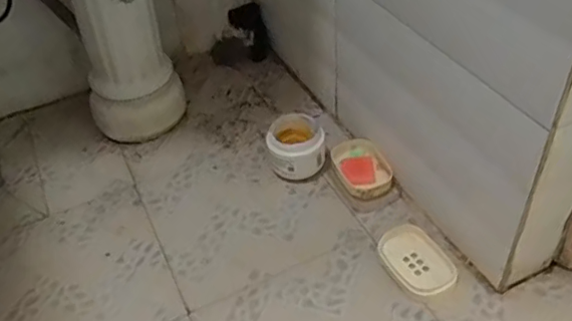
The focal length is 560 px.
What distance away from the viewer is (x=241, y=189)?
39.57 inches

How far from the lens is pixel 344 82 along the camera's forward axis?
3.427 ft

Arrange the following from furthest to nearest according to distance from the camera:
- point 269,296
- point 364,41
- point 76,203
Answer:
point 76,203
point 364,41
point 269,296

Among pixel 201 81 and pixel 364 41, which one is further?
pixel 201 81

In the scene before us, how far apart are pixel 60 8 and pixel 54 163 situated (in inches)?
11.66

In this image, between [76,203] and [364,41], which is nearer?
[364,41]

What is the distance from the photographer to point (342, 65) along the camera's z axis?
1.03 m

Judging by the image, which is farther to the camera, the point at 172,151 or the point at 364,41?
the point at 172,151

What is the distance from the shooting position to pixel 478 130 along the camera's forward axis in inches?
28.48

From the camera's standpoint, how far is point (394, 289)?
820 millimetres

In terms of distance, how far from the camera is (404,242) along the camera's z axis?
0.87 metres

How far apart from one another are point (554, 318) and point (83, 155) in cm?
86.3

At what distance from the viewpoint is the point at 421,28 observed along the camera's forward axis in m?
0.76

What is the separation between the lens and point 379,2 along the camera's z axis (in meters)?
0.83

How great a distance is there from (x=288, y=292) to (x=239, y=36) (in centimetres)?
70.3

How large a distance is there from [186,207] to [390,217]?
1.154ft

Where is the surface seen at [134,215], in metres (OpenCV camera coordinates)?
(-0.261, 0.095, 0.971)

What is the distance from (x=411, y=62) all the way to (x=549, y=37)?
26.5cm

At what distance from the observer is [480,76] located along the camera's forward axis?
2.192ft

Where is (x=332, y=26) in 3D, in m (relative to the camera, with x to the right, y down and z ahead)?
(0.084, -0.240, 1.006)

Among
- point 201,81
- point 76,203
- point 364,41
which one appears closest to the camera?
point 364,41

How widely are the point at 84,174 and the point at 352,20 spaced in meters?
0.57

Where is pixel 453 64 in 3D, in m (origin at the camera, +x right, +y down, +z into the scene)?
(0.212, -0.122, 0.712)
